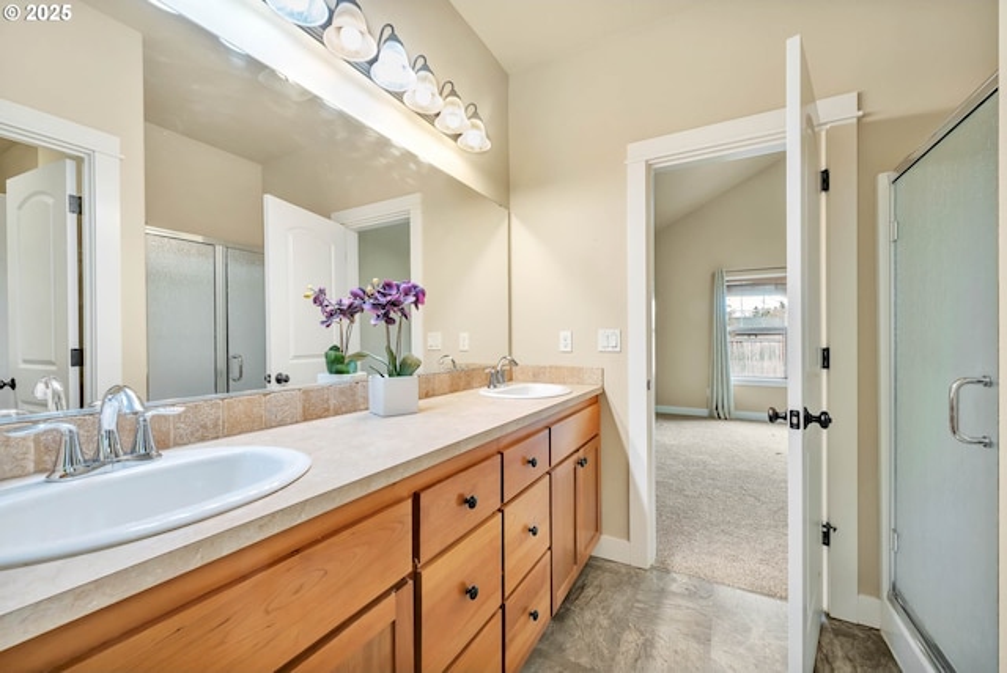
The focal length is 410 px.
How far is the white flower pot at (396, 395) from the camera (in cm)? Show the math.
Endpoints: (367, 395), (419, 395)
Physical size ≈ 16.9 cm
Apparent size = 419 - 367 = 52 px
Distance from the camera = focal length · physical size / apparent size = 410 · 16.9 / 52 = 133.2 cm
